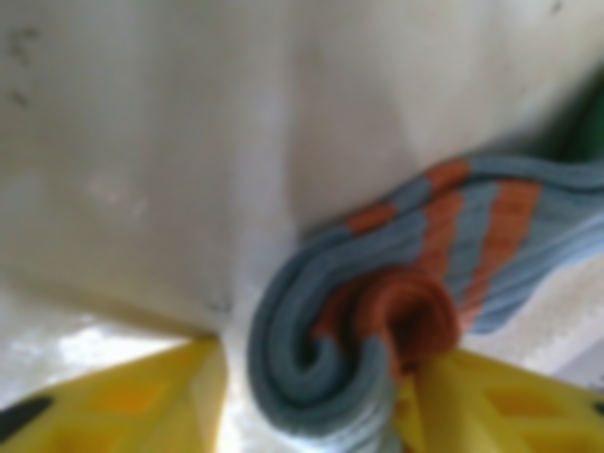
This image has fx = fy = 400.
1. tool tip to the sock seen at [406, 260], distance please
3.1 cm
